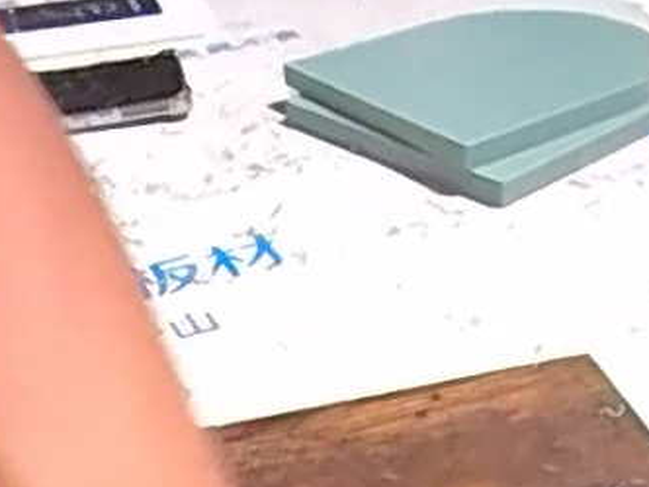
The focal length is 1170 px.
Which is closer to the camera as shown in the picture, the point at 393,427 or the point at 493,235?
the point at 393,427

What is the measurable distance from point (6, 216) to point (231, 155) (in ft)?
1.043

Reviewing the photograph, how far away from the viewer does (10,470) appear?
0.205m

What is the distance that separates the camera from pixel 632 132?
539 millimetres

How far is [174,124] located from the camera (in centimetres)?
59.5

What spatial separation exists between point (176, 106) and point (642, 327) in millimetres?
285

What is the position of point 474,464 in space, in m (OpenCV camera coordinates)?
(0.044, 0.065, 0.345)

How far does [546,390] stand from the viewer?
1.227 ft

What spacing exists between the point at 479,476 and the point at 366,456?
0.035 m

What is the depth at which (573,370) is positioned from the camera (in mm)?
382

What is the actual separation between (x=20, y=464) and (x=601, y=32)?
1.498 ft

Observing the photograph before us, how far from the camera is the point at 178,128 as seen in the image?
0.595 metres

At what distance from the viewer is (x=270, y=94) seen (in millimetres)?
609

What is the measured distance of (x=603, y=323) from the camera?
15.98 inches

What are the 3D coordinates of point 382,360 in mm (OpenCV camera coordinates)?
(20, 41, 410)

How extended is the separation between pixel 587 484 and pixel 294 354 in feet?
0.399

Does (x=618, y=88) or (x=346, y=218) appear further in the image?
(x=618, y=88)

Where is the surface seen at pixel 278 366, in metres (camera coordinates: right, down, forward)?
(-0.016, 0.043, 0.412)

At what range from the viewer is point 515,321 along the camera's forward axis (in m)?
0.415

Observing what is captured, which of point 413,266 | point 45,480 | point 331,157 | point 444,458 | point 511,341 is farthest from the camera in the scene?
point 331,157

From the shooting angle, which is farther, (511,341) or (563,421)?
(511,341)

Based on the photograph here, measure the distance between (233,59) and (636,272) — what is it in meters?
0.316

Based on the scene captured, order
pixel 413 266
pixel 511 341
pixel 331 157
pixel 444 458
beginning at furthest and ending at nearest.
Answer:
pixel 331 157
pixel 413 266
pixel 511 341
pixel 444 458
